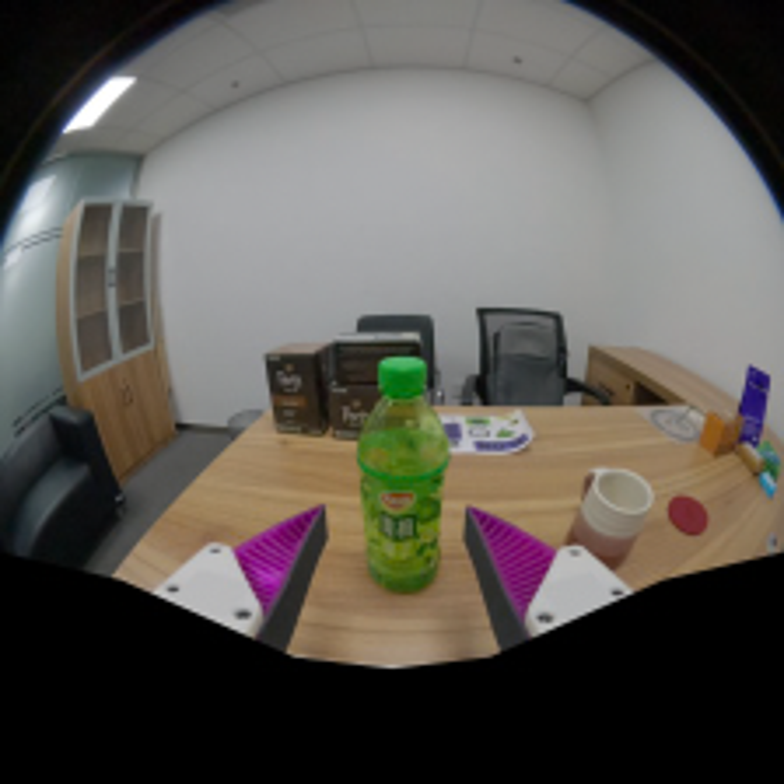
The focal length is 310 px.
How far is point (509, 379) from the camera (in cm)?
118.1
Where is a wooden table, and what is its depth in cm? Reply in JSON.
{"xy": [246, 491], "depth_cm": 40.0}
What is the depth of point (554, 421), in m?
0.58
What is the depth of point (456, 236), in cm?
142.9
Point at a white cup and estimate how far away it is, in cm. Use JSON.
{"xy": [617, 516], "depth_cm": 18.8}
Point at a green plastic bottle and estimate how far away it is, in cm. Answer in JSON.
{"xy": [400, 474], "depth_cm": 18.6}
